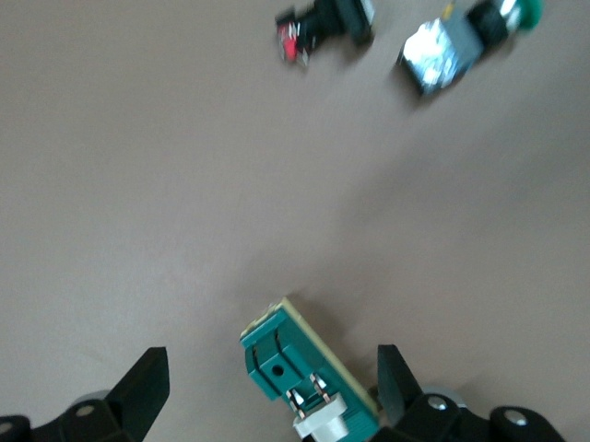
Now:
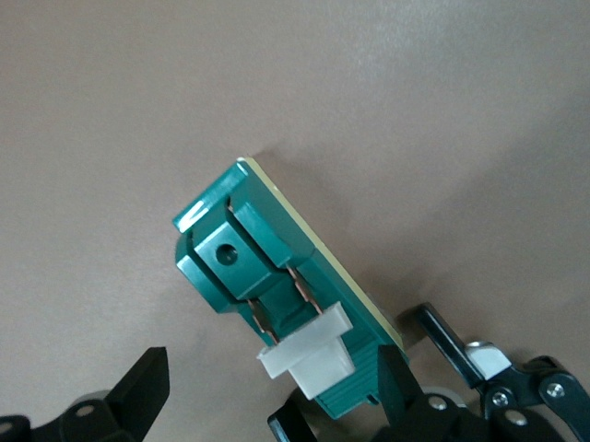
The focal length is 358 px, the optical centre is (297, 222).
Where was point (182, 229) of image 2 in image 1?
[245, 345]
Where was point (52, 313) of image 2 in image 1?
hidden
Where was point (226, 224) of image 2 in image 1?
[277, 354]
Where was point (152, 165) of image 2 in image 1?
[222, 296]
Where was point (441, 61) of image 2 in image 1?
[399, 248]
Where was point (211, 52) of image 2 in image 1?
[262, 234]
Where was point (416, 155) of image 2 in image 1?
[385, 299]
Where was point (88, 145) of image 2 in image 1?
[180, 282]
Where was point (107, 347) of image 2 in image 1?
[185, 407]
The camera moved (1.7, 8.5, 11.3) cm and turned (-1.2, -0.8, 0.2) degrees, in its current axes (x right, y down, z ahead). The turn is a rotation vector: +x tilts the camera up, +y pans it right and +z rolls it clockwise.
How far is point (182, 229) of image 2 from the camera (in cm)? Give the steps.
Same point in image 1: (245, 345)
Lens distortion: small
Corrected for the turn = (245, 345) rotated by (1.2, 0.8, -0.2) degrees = (251, 337)
Parallax in y = 337 - 229 = 108 px
Pixels from centre = 337 - 222 = 115 px
Depth = (focal length · move down - pixels from centre · move ahead) / parallax = (358 · 8.5 - 115 · 11.3) / 108 = (3043 - 1299.5) / 108 = 1743.5 / 108 = 16.1 cm
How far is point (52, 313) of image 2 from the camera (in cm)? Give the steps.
Same point in image 1: hidden, so can't triangulate
Estimated depth ≈ 21.0 cm
